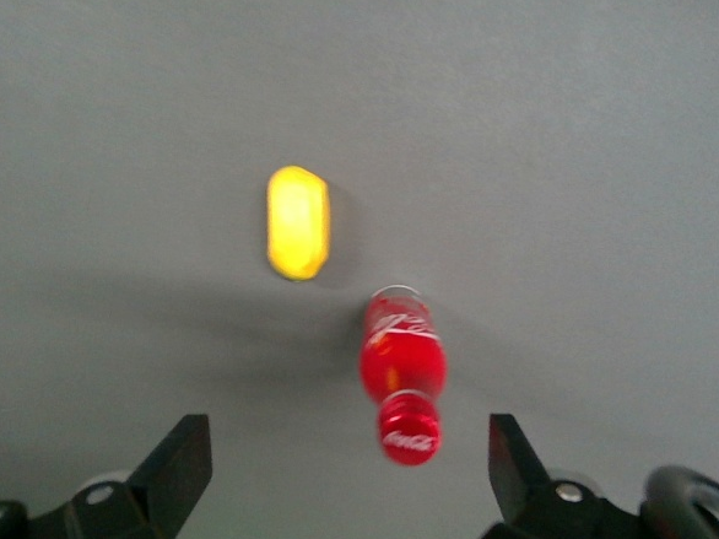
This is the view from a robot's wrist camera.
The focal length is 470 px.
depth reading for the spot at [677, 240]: 36.1 centimetres
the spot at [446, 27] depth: 33.3 centimetres
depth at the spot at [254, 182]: 35.8 centimetres
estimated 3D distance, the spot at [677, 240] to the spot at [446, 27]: 24.2 centimetres
